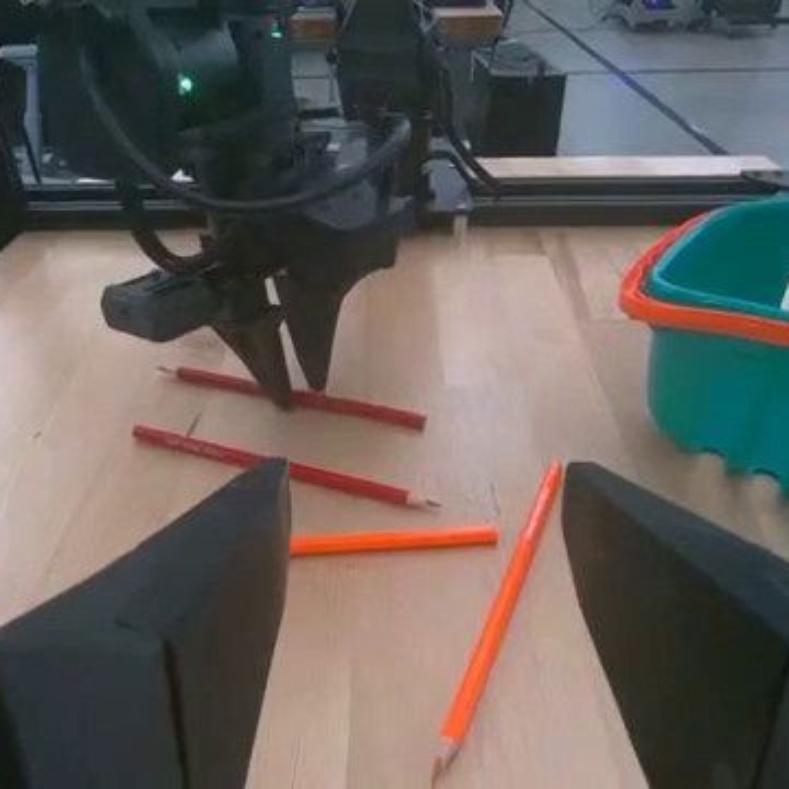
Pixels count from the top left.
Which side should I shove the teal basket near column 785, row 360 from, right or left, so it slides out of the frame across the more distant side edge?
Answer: right
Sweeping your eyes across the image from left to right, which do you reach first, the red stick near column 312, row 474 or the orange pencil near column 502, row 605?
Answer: the red stick
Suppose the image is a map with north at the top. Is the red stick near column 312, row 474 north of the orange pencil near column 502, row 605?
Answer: yes
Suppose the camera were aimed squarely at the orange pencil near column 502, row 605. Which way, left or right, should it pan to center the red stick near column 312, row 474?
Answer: left
